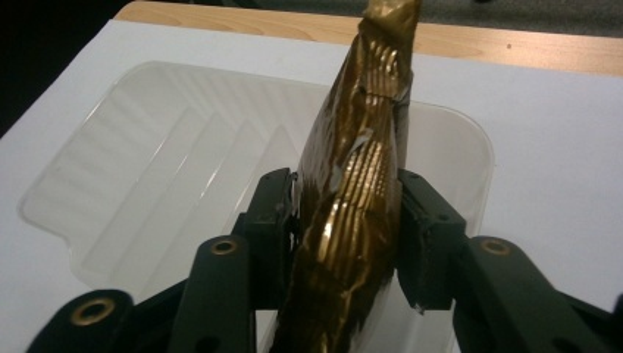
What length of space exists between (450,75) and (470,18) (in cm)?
107.9

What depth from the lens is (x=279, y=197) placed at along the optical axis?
0.282 ft

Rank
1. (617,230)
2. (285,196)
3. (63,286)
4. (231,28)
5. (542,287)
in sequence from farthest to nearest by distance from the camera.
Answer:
(231,28) > (63,286) > (617,230) > (285,196) > (542,287)

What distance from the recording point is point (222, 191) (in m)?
0.217

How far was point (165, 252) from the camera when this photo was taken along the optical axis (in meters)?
0.204

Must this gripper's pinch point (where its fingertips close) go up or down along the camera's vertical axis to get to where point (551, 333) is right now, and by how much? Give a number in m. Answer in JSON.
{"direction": "down", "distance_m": 0.017}

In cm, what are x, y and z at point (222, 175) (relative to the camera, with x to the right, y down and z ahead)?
(-6.0, 0.0, 21.9)

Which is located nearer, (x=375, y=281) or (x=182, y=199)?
(x=375, y=281)

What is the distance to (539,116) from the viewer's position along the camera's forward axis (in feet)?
0.738

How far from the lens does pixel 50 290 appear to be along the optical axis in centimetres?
26.3

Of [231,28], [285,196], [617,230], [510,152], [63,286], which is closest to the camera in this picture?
[285,196]

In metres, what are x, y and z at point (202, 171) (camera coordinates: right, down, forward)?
(-0.075, -0.003, 0.219)

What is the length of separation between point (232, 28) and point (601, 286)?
1.342 ft

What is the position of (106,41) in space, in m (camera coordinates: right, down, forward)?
(-0.274, -0.180, 0.425)

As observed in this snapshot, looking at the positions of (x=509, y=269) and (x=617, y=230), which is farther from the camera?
(x=617, y=230)

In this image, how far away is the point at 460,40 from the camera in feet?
0.976

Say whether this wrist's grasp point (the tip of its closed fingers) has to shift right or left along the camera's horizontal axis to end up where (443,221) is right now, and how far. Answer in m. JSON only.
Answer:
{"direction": "right", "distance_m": 0.022}

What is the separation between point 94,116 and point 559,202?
304mm

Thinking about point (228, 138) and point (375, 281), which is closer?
point (375, 281)

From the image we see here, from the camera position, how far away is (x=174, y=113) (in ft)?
0.778

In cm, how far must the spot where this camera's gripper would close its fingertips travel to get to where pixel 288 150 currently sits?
10.6

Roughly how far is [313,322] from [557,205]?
7.88 inches

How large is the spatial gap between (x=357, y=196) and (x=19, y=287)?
34.2cm

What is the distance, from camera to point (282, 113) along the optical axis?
0.649 feet

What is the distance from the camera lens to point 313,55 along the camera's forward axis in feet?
1.038

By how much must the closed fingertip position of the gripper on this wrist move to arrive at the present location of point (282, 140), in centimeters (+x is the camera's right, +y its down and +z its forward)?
(-2.7, -3.0, 9.9)

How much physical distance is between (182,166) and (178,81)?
60 mm
